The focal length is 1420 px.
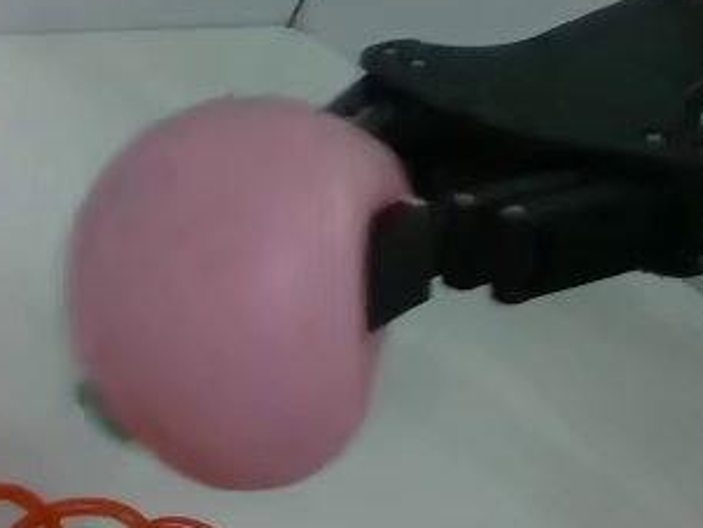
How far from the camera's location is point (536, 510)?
1.714 ft

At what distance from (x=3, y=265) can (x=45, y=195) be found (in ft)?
0.211

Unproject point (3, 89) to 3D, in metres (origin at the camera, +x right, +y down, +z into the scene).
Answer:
(-0.149, -0.075, 0.603)

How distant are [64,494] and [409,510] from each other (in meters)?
0.131

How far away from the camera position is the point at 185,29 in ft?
2.597

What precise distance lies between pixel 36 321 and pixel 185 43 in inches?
13.44

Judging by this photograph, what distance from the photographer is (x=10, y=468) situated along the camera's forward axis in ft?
1.294

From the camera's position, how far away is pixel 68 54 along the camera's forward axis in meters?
0.673

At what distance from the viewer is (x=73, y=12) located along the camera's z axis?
0.692 metres

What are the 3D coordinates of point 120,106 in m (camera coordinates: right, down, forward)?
(-0.106, -0.073, 0.650)

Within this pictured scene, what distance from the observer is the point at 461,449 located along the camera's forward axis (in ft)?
1.752

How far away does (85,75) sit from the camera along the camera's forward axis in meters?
0.663

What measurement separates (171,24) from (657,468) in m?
0.358

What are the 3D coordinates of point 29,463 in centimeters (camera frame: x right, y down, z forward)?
(-9.1, 5.6, 39.9)

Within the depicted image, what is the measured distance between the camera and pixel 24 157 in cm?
55.9

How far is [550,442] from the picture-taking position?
1.885 ft
